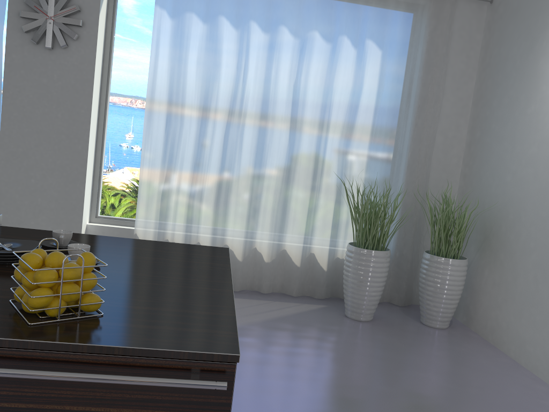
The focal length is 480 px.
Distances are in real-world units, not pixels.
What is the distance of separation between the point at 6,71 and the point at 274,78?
234 centimetres

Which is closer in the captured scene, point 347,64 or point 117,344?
point 117,344

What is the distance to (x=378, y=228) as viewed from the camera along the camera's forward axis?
4.07 metres

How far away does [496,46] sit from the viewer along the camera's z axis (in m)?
4.43

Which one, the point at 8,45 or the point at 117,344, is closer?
the point at 117,344

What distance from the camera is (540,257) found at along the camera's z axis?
3.55 m

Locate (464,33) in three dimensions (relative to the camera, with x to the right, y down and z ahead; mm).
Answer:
(1870, -1696, 4678)

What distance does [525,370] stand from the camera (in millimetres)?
3517

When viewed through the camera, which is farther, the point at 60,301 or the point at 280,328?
the point at 280,328

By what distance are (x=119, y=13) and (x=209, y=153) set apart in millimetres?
1540

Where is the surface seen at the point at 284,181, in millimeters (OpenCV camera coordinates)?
(95, -233, 4540)

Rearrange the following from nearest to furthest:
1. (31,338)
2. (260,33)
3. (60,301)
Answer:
(31,338), (60,301), (260,33)

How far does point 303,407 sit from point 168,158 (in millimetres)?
2633

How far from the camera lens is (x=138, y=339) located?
1.16 metres

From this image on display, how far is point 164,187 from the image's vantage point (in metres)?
4.42

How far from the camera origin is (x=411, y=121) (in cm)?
467

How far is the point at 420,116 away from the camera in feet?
15.3

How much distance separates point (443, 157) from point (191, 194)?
2540 mm

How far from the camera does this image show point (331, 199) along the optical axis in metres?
4.60

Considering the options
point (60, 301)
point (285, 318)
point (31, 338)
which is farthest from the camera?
point (285, 318)

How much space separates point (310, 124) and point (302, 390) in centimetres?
254

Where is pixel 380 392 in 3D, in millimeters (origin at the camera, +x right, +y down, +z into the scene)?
(648, 1134, 2895)

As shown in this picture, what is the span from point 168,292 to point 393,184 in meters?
3.48
